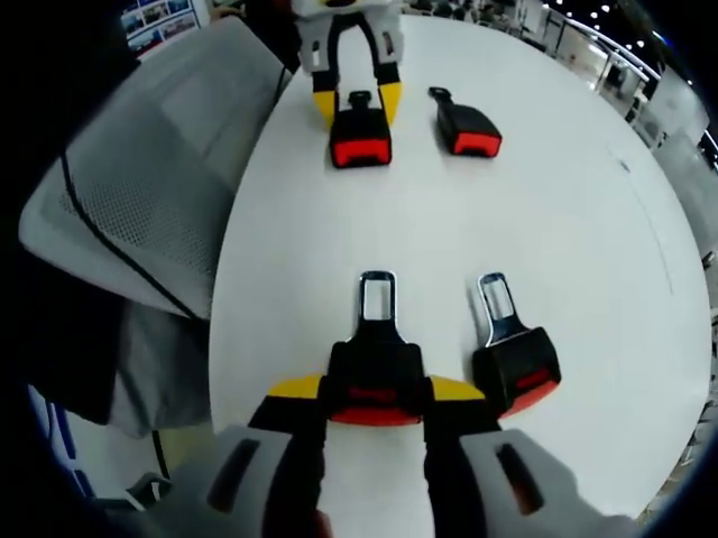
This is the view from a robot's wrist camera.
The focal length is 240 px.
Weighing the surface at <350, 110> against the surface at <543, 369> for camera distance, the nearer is the surface at <543, 369>.
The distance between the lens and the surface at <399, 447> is 113 millimeters.
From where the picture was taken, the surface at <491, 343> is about 119 millimeters away.
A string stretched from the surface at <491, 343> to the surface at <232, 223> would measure 213 millimeters.
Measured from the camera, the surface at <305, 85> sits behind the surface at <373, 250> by 112 millimeters.
